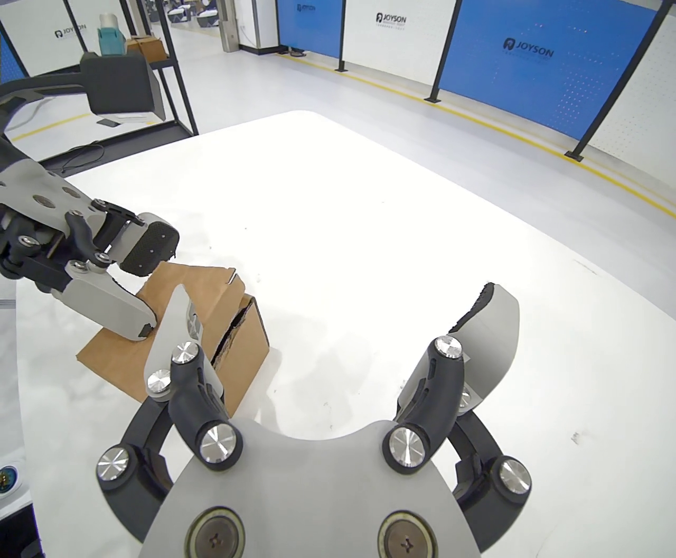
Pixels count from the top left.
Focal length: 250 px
How far away does the spot at (44, 323) sit from the point where this was shot? Use a full sentence.
From the lens, the spot at (44, 323) is about 25.5cm away.

From the camera, how far is the spot at (479, 95)? Use a full sentence.
Looking through the camera, the spot at (479, 95) is about 218.6cm away.

does the spot at (205, 420) exceed 10cm in distance from the camera
(Y/N)
N

Could you estimate how far the spot at (283, 342) is from the camera? Use a full sentence.
The camera is separated from the spot at (283, 342) by 24.1cm.

I need to know if the spot at (86, 21) is closer than 200cm to the camera. (Y/N)
N

Which object, the spot at (119, 490) or the spot at (445, 148), has more distance to the camera? Use a full sentence.
Of the pair the spot at (119, 490) and the spot at (445, 148), the one farther out is the spot at (445, 148).

What is the direct line distance between the spot at (479, 95) and the spot at (119, 490)? Use a full sentence.
The actual distance between the spot at (479, 95) and the spot at (119, 490) is close to 316.3cm.

how far apart the spot at (283, 342) and the spot at (86, 21)
Use a full sentence.
The spot at (86, 21) lies at a distance from the spot at (283, 342) of about 479.0cm.

